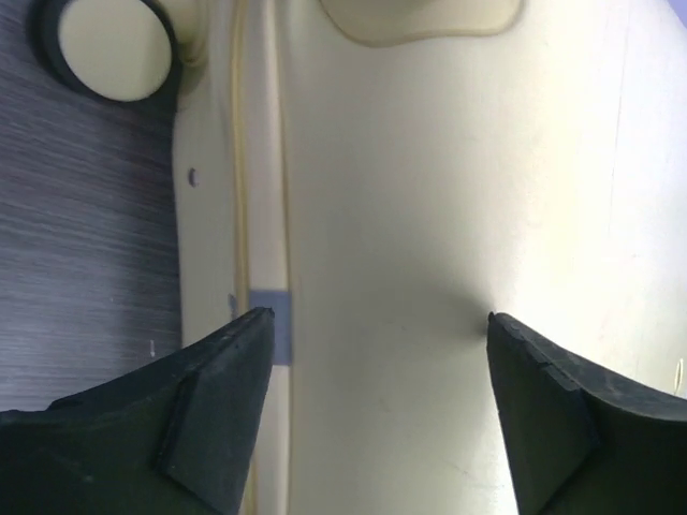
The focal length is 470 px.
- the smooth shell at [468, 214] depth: 14.5 cm
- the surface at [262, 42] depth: 14.7 cm
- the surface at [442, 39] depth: 14.0 cm
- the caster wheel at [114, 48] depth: 25.1 cm
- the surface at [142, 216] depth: 28.4 cm
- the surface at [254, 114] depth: 15.1 cm
